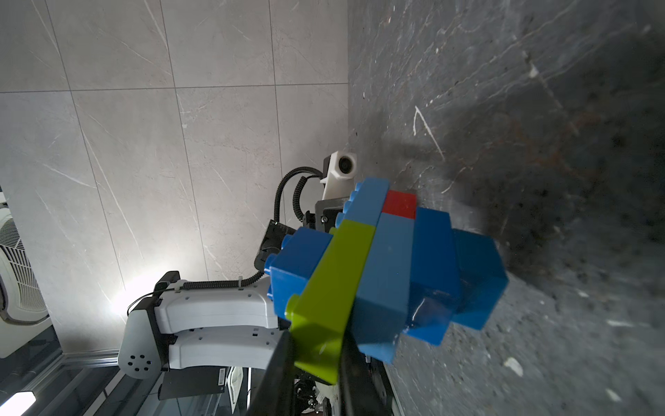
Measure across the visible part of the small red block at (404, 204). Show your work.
Actual span ~ 1.8 cm
Endpoints: (385, 200), (416, 207)
Span in the image = sqrt((416 - 385)**2 + (207 - 200)**2) = 32 px
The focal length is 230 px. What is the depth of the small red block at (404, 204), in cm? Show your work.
Distance from the camera = focal length * actual span / span in the image = 230 * 1.8 / 32 = 12.9 cm
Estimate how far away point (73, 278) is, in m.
0.66
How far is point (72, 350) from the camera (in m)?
0.72
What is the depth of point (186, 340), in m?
0.36
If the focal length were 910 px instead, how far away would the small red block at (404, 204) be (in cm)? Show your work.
Distance from the camera = focal length * actual span / span in the image = 910 * 1.8 / 32 = 51.2 cm
